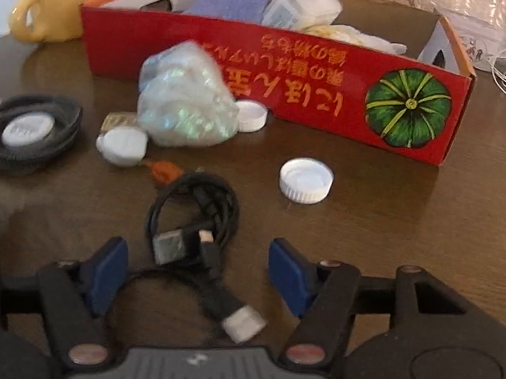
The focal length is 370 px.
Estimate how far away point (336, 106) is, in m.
0.244
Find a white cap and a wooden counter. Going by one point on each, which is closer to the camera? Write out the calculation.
White cap: at (306, 180), depth ≈ 20.3 cm
Wooden counter: at (446, 247), depth ≈ 16.8 cm
Comparison: 16.8 < 20.3
Closer to the camera: wooden counter
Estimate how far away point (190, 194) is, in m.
0.209
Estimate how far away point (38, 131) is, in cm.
24.8
